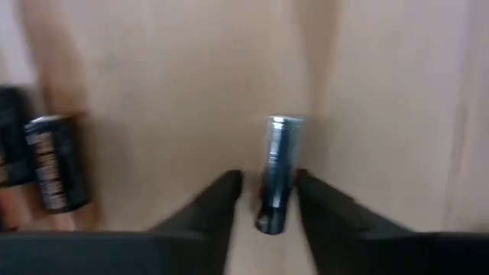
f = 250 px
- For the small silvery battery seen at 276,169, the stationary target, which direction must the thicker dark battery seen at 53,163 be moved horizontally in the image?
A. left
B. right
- B. right
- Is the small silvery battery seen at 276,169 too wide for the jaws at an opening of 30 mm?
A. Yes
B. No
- B. No
